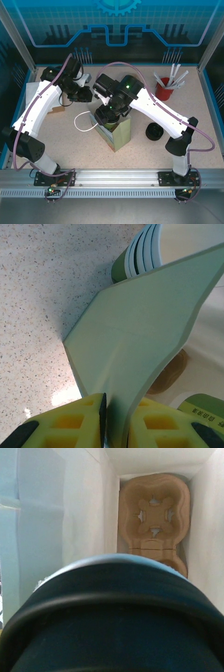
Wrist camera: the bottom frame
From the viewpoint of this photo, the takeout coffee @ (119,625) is 5.3 cm away.
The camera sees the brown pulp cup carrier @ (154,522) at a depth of 29.8 cm.
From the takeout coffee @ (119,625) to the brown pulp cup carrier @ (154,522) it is 26.6 cm.
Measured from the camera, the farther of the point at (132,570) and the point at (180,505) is the point at (180,505).
